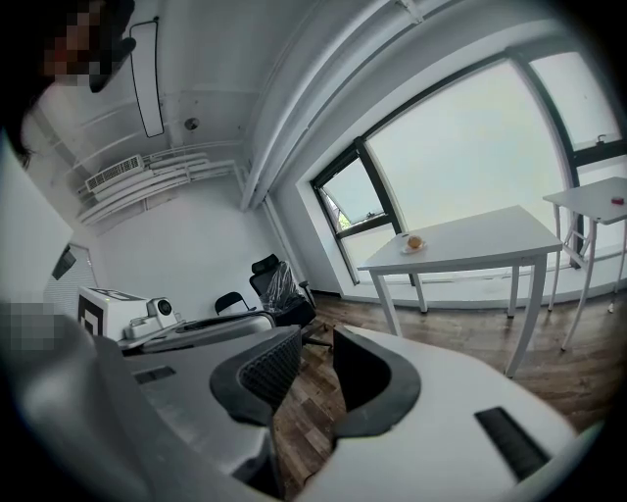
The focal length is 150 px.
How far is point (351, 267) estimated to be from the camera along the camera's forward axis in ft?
6.986

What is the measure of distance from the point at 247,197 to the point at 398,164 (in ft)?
6.563

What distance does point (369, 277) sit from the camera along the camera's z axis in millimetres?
2025

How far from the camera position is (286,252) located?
8.056 feet

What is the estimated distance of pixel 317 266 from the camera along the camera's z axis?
2.296 meters

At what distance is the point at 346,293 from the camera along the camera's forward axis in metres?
2.036

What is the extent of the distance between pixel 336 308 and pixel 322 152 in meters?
1.900

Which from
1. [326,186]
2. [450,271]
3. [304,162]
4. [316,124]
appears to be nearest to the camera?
[450,271]

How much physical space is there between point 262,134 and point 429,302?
2.778 m

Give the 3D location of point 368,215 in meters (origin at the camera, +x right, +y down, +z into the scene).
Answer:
(0.696, -0.464, 1.781)

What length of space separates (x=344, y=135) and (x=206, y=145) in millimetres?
2180

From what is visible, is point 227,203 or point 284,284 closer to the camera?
point 284,284

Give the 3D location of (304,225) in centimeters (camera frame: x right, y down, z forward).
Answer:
(-14.3, -37.6, 212.6)

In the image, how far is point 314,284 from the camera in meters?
2.655

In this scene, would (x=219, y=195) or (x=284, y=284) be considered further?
(x=219, y=195)

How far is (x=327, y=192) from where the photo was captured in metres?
2.046

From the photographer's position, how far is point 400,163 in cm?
113.6
